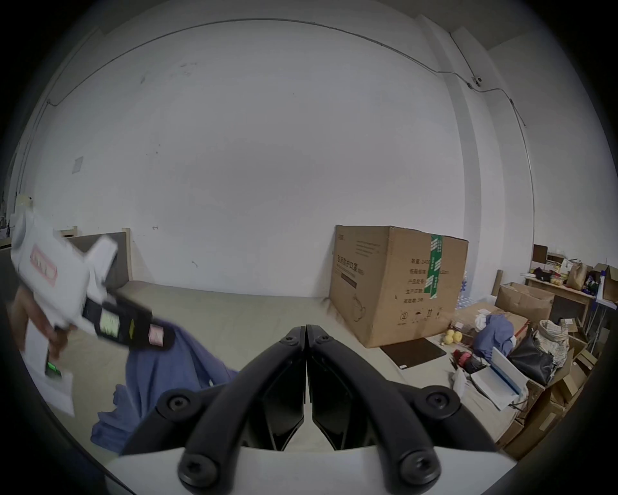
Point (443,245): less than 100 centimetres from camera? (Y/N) Y.
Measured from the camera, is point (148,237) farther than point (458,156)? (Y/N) N.
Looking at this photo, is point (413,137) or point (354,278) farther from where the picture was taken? Point (413,137).
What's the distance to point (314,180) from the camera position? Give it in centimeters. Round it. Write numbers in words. One hundred twelve centimetres.
